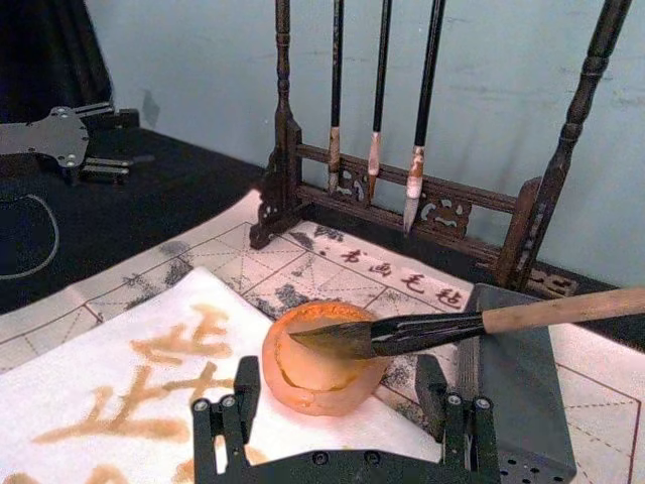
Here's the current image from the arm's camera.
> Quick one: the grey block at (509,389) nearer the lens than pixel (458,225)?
Yep
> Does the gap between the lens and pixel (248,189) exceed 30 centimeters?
Yep
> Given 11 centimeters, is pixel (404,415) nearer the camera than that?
Nope
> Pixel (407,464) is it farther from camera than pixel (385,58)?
Nope
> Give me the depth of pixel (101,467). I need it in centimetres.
From the viewpoint of this photo, pixel (101,467) is 24.0 centimeters away.
